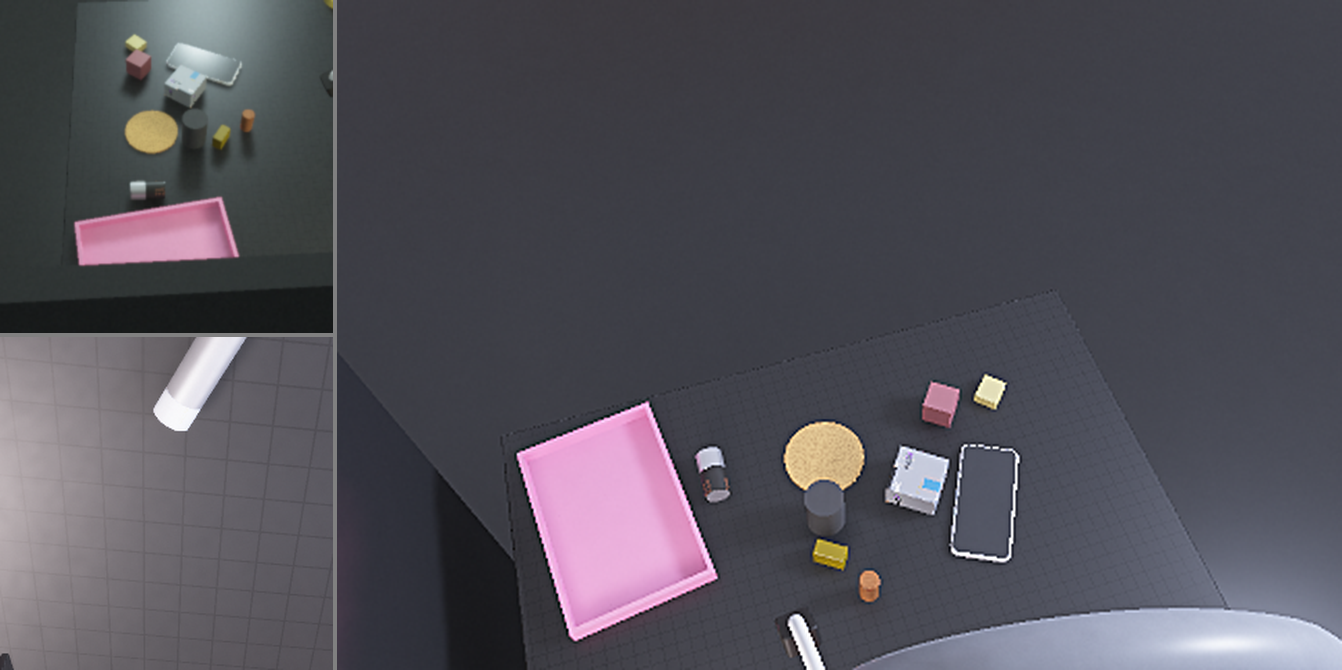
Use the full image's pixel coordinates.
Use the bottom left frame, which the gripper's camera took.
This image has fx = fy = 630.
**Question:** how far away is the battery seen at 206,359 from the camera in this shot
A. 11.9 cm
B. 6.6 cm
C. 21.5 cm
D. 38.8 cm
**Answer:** C.

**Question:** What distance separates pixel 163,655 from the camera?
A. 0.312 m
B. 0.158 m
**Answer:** A.

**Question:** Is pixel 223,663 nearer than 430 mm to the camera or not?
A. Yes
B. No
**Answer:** A.

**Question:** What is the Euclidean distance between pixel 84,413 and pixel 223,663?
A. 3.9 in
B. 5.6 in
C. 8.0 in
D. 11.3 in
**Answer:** B.

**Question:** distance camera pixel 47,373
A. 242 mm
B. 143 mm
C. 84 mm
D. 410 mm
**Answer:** A.

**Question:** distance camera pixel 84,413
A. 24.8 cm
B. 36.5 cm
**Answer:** A.

